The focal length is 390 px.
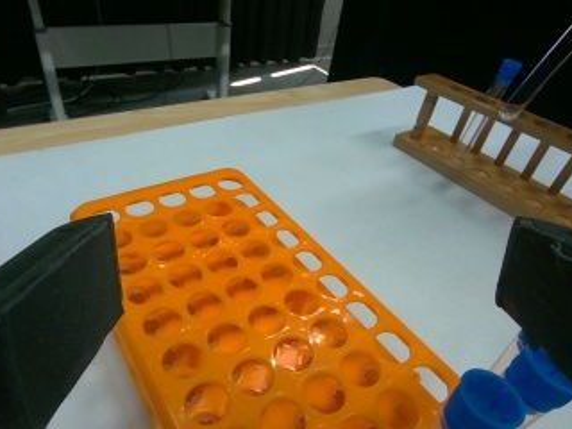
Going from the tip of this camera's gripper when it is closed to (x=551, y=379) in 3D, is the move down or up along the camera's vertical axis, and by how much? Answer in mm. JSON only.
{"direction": "down", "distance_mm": 35}

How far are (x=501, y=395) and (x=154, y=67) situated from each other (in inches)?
93.18

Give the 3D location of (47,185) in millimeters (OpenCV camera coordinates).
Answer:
(-207, -26, 327)

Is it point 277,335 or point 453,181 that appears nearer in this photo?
point 277,335

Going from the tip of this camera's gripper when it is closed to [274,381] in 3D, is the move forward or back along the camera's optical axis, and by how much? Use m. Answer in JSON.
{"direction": "forward", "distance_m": 0.055}

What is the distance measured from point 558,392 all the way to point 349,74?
1668 mm

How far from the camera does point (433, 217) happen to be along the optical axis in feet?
1.218

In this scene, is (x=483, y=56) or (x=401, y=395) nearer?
(x=401, y=395)

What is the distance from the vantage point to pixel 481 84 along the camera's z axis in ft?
3.730

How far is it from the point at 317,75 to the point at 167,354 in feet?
8.485

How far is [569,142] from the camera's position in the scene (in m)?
0.339

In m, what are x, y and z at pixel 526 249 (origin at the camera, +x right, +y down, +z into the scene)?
(0.050, 0.007, 0.082)

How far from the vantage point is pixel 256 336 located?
184mm

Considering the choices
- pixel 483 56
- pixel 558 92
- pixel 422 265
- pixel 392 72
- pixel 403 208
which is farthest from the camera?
pixel 392 72

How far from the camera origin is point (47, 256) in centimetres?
6.6

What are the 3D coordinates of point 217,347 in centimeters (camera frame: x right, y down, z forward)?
(-3.3, 6.3, 18.2)

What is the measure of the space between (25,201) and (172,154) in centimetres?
13.9

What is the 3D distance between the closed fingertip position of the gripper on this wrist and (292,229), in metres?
0.138

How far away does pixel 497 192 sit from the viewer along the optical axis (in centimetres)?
39.9

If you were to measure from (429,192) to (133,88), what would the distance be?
195.1 centimetres

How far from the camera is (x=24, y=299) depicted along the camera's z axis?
56mm

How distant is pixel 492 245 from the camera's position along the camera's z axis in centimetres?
35.0

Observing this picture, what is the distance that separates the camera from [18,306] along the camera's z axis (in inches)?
2.16

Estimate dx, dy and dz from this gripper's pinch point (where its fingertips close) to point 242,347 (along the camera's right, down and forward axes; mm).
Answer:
(-26, 55, 67)

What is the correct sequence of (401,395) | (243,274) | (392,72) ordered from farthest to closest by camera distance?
(392,72) > (243,274) > (401,395)

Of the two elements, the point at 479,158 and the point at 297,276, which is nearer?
the point at 297,276
